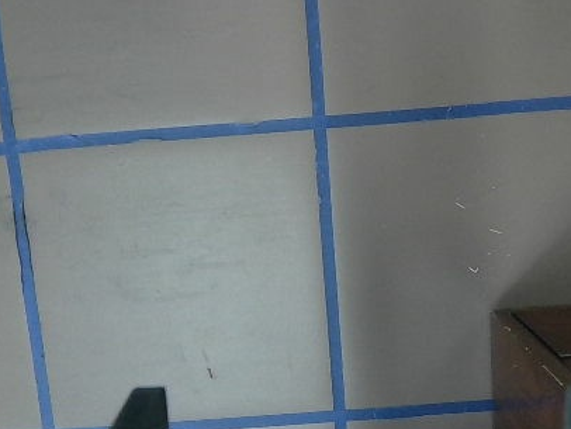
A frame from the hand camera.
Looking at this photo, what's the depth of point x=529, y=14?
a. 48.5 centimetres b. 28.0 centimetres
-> a
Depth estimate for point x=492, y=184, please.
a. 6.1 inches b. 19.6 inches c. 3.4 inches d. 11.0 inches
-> b
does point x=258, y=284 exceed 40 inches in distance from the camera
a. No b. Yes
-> a
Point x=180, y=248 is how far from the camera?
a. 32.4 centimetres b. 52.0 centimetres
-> b
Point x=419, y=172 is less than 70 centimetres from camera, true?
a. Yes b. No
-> a
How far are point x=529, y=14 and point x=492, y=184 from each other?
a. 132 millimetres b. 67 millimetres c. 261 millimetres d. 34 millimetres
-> a
